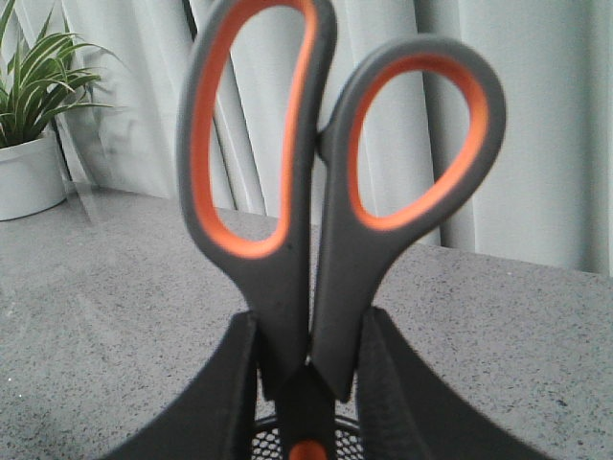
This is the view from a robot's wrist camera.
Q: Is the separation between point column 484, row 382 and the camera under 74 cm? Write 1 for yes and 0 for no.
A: 1
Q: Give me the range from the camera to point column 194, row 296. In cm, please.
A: Point column 194, row 296 is at a depth of 49.3 cm.
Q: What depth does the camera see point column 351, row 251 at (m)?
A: In this image, the depth of point column 351, row 251 is roughly 0.108 m.
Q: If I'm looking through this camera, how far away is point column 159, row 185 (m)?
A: In camera coordinates, point column 159, row 185 has a depth of 0.864 m.
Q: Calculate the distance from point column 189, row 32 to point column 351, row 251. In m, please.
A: The segment joining point column 189, row 32 and point column 351, row 251 has a length of 0.632 m.
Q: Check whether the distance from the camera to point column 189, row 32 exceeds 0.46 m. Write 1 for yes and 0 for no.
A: 1
